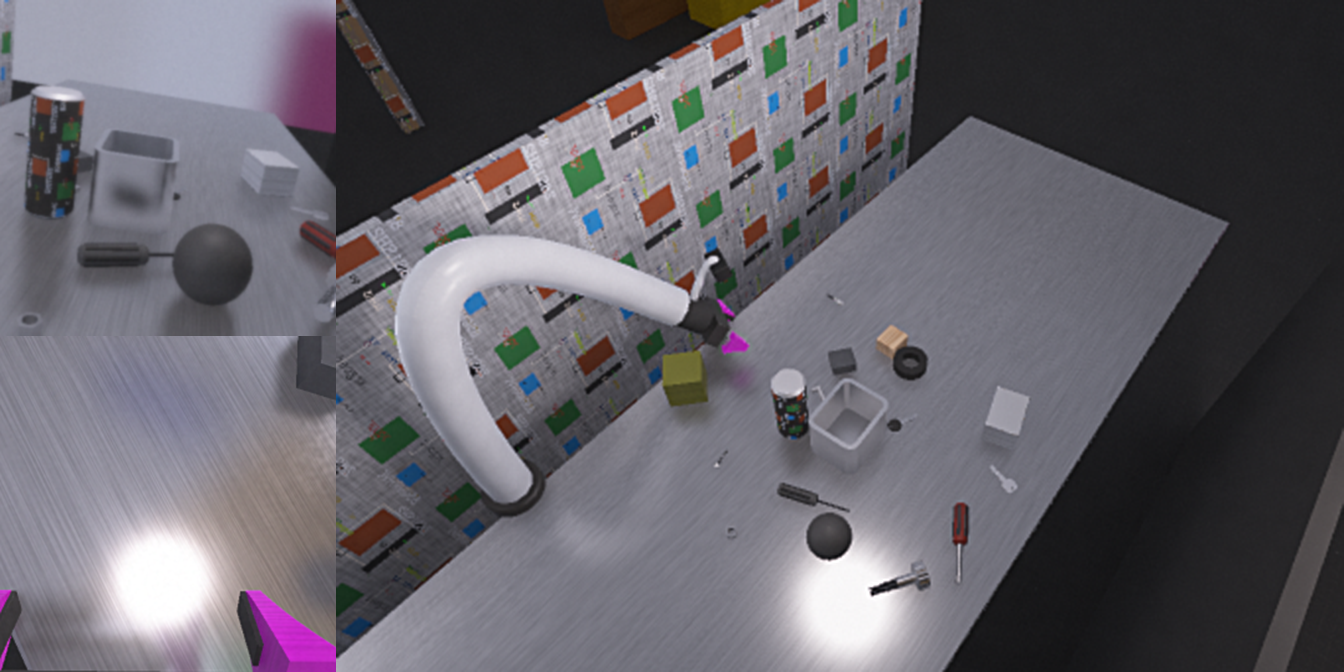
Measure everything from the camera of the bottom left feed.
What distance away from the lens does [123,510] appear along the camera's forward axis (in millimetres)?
165

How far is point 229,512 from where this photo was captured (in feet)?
0.595

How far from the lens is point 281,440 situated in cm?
20.6

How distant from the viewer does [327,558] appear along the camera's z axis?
19.0cm

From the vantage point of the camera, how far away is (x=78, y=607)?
145 mm

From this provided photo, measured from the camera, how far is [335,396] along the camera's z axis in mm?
225

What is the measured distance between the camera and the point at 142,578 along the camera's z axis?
0.516ft

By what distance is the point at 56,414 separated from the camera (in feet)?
0.559
